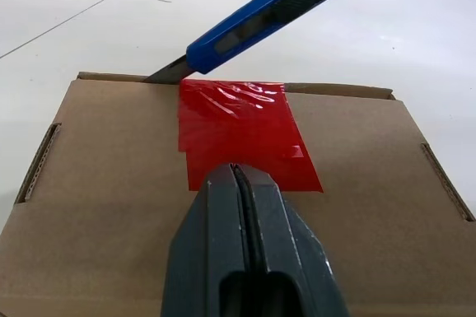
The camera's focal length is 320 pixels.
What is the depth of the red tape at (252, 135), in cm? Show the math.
True size ≈ 4.6 cm
Edges: (178, 135), (299, 136)
Apparent size = sqrt((299 - 178)^2 + (136 - 135)^2) = 121 px
Distance from the camera = focal length * true size / apparent size = 320 * 4.6 / 121 = 12.2 cm
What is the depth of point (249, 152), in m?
0.117
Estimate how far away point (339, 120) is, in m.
0.131
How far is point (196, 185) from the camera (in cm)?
10.7
